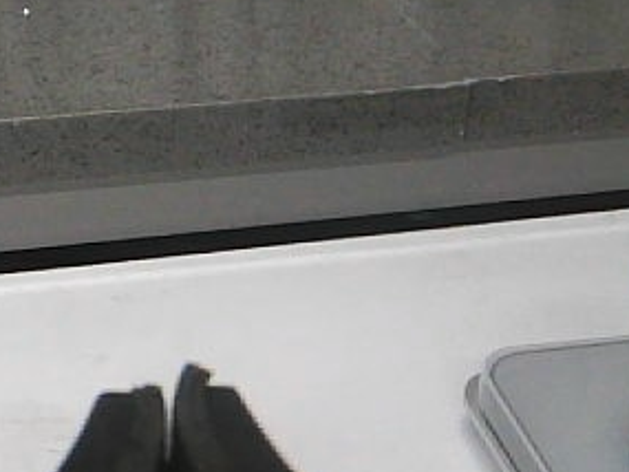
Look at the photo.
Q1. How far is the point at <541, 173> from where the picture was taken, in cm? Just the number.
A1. 67.3

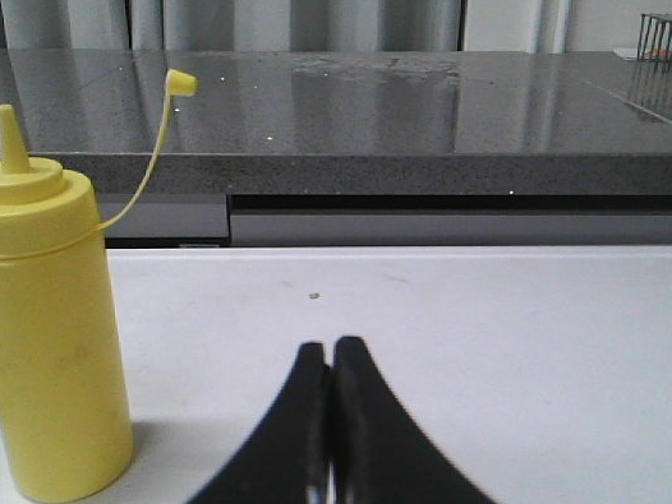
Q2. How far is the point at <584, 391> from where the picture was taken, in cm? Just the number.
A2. 41.7

